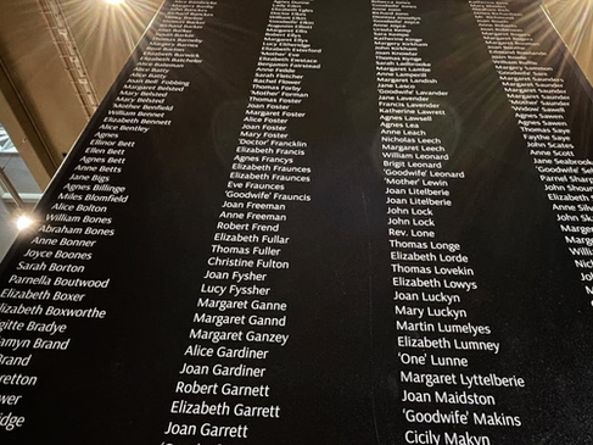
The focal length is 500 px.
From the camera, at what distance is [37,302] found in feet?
3.37

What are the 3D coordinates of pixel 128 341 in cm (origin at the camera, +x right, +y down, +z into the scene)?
(-31, 22, 96)

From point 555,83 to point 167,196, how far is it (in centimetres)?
120

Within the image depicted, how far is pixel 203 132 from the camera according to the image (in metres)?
1.38

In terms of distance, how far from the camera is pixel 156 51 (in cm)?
166

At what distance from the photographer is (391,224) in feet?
3.76

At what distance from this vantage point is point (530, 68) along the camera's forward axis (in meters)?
1.56

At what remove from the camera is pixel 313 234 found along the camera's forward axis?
3.68ft

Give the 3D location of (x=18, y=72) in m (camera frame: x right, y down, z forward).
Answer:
(-1.48, -0.80, 2.77)

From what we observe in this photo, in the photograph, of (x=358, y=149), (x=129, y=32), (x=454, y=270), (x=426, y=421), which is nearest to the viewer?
(x=426, y=421)

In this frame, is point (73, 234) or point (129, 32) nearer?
point (73, 234)

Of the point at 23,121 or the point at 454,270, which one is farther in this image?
the point at 23,121

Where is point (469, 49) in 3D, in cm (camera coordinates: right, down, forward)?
(59, -58, 165)

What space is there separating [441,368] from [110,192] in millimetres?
856

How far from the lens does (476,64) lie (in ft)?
5.22

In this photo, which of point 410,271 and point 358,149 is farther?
point 358,149

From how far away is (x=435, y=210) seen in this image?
1.17 meters

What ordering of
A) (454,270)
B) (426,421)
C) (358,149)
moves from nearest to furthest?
(426,421) → (454,270) → (358,149)

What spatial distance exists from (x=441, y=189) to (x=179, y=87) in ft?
2.76

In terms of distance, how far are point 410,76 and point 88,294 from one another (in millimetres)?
1118

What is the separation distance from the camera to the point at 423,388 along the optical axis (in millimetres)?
878

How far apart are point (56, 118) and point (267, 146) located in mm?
2123

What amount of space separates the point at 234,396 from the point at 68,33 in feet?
8.10
